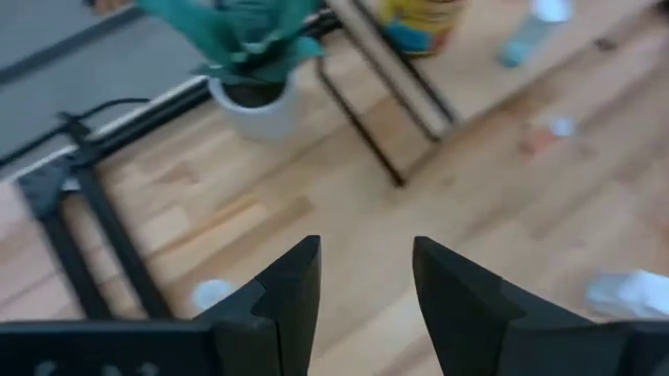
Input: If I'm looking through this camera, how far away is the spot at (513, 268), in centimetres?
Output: 41.5 centimetres
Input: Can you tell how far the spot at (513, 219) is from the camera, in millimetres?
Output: 432 millimetres
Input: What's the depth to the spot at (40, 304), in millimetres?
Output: 382 millimetres
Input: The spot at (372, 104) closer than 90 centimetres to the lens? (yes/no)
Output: yes
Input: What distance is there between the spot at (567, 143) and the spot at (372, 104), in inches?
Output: 10.7 inches
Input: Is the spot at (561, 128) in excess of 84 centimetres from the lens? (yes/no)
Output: no
